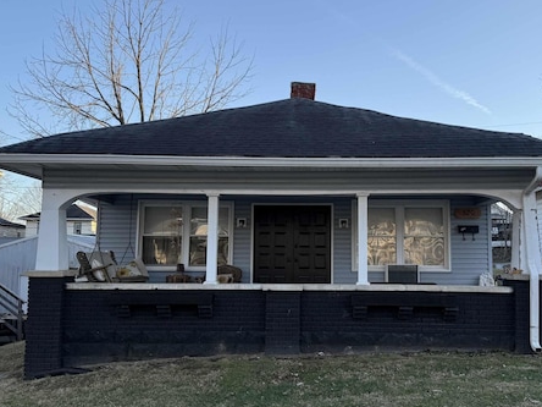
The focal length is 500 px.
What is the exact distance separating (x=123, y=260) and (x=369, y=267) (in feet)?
14.7

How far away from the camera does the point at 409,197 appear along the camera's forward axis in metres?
8.93

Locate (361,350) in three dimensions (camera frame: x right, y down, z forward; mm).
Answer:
(1220, 1963, 6575)

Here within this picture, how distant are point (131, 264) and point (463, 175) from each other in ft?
18.3

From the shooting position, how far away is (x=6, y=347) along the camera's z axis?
9.97 metres

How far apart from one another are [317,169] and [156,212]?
3.82 metres

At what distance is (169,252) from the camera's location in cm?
935

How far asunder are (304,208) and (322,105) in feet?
6.74

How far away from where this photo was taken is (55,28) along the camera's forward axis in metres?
19.0

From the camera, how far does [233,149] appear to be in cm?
691

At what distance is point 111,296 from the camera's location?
680 cm

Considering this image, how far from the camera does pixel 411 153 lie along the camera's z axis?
667cm

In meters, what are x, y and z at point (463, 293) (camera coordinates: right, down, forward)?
(2.59, 1.22, 6.53)

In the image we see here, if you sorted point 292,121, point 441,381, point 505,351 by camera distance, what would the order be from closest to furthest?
1. point 441,381
2. point 505,351
3. point 292,121

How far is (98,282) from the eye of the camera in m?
6.95

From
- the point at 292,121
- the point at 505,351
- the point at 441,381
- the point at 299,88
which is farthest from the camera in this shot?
the point at 299,88

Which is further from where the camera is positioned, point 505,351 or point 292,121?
point 292,121

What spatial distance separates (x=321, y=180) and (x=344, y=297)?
1653 mm

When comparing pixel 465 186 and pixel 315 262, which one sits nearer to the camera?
pixel 465 186

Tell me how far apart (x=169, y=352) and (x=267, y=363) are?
1.44 meters

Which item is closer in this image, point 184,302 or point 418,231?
point 184,302

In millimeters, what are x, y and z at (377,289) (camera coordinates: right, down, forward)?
(1430, 1143, 6560)

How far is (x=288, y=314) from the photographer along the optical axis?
6628 millimetres
